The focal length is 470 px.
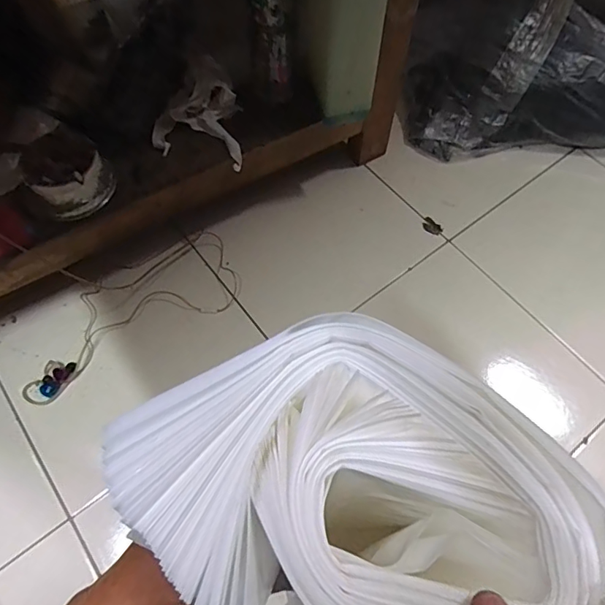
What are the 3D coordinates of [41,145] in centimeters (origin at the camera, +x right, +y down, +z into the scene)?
(-29.2, -17.6, 52.9)

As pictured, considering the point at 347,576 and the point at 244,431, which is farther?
the point at 244,431

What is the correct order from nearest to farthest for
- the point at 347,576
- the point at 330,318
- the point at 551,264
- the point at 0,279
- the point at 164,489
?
the point at 347,576 → the point at 164,489 → the point at 330,318 → the point at 0,279 → the point at 551,264

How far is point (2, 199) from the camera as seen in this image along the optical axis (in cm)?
52.6

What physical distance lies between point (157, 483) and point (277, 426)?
5.9 cm

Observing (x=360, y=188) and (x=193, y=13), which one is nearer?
(x=193, y=13)

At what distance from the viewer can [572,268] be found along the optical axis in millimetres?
653

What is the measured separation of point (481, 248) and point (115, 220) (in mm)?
483

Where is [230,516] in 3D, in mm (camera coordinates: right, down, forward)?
(-32, 94, 208)

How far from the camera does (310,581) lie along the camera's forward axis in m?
0.191

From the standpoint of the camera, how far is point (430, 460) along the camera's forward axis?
8.54 inches

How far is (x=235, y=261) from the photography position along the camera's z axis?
0.654 meters

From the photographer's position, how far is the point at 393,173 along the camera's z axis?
2.373ft

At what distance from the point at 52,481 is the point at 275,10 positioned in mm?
572

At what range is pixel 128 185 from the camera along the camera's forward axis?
547mm

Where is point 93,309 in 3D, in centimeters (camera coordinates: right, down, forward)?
(-27.3, 0.9, 61.9)

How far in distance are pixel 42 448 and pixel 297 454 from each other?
45.3cm

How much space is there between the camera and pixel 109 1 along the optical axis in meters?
0.518

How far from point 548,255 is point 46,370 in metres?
0.679

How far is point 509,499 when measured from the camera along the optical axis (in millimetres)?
208

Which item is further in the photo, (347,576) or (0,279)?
(0,279)

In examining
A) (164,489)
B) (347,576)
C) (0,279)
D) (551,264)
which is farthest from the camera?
(551,264)

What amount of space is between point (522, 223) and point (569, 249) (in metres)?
0.073
